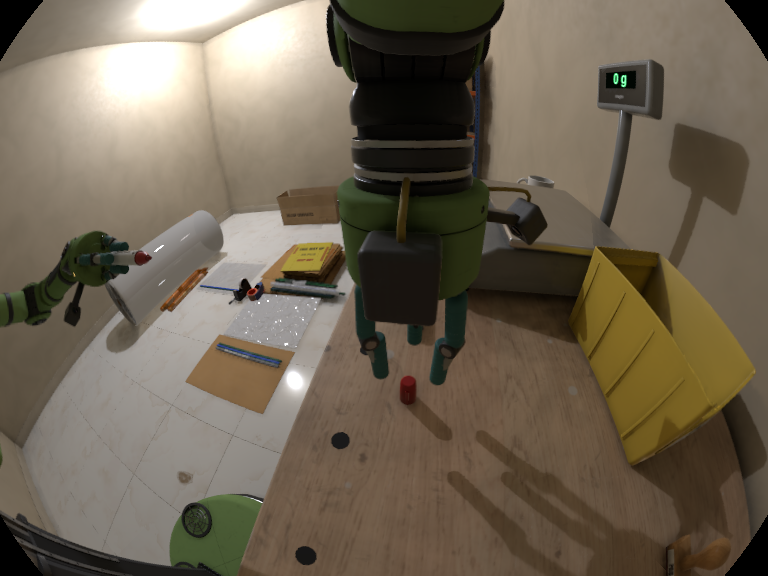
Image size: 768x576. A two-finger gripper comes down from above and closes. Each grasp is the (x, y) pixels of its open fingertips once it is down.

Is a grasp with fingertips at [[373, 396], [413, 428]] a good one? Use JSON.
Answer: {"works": false, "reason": "misses"}

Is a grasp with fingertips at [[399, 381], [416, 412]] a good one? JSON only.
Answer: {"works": true}

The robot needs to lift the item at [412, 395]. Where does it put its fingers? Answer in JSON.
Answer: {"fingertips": [[389, 395], [426, 396]]}

